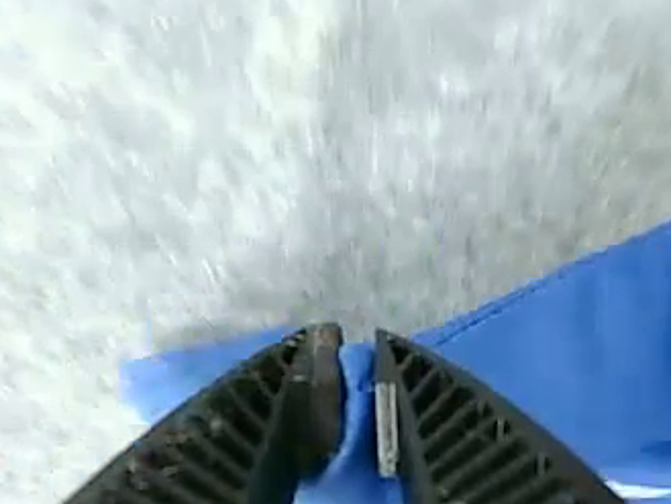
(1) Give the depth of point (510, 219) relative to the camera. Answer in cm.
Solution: It's 26.6 cm away.
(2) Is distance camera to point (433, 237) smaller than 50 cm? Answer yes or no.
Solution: Yes.
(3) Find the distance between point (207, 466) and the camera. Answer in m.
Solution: Roughly 0.106 m.
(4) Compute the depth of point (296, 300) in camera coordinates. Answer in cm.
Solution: It's roughly 27.1 cm from the lens.
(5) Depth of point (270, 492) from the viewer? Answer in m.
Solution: Depth: 0.110 m.
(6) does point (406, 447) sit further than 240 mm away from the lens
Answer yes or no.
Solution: No.
